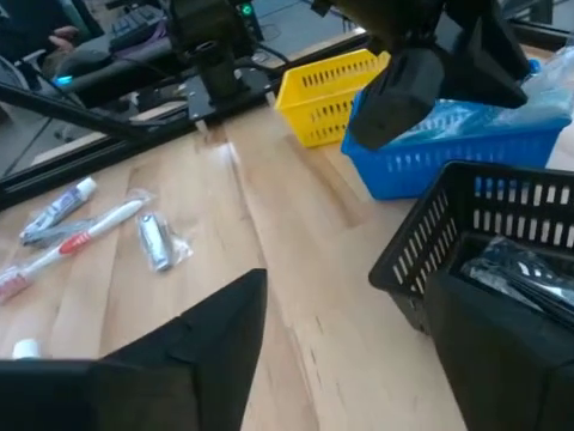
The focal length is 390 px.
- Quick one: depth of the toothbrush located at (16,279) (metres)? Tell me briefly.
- I'd estimate 0.37 metres.
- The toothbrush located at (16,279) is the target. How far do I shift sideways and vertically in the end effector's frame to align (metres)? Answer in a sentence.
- It's 0.30 metres left and 0.13 metres down in the gripper's frame.
